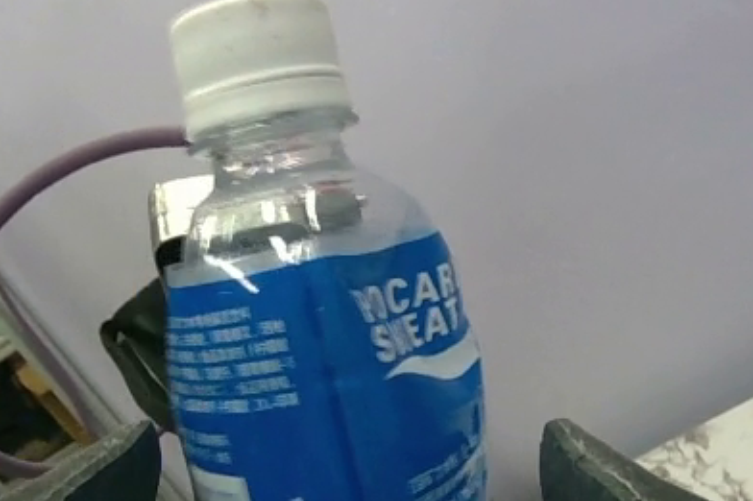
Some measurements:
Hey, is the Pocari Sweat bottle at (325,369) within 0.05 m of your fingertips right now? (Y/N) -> Y.
